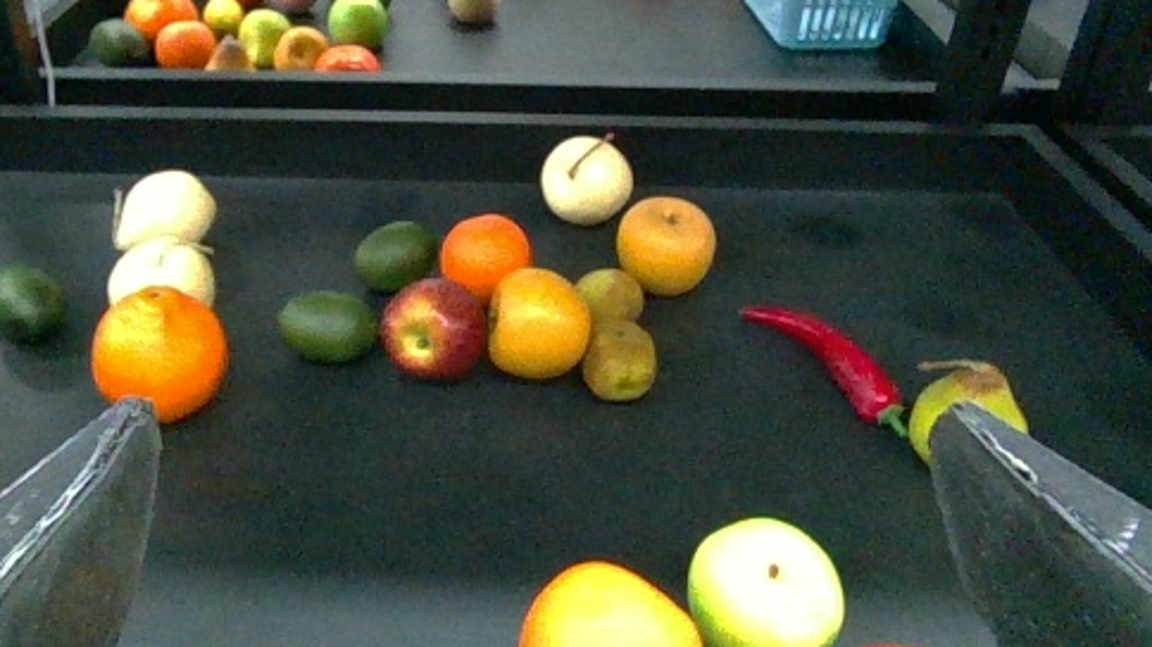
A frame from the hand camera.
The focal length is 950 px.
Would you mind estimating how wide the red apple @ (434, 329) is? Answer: 8.0 centimeters.
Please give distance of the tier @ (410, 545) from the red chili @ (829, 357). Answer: 36.5 centimeters.
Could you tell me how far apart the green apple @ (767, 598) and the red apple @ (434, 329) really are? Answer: 30.1 centimeters.
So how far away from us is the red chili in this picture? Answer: 74.5 centimeters.
